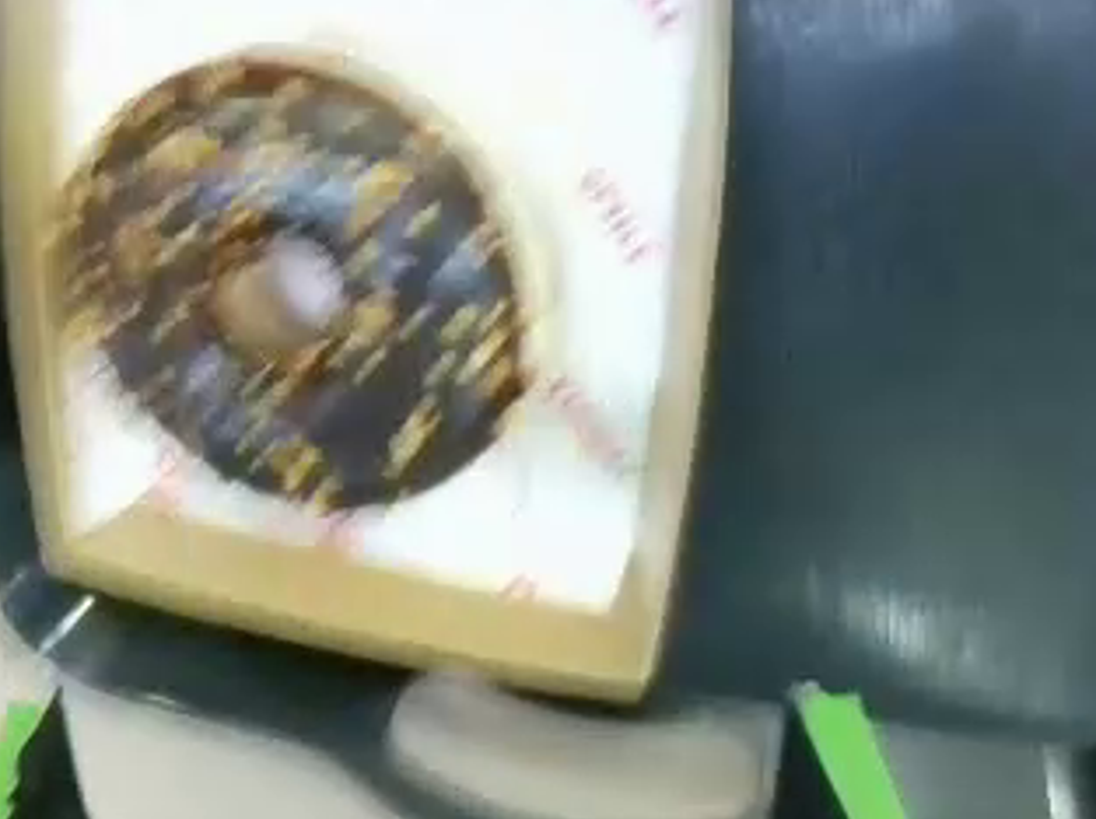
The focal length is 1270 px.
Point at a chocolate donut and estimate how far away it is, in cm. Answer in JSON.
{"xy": [285, 264], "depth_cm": 23.2}
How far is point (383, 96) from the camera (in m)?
0.216
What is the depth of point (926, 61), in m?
0.211
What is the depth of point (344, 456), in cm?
24.3
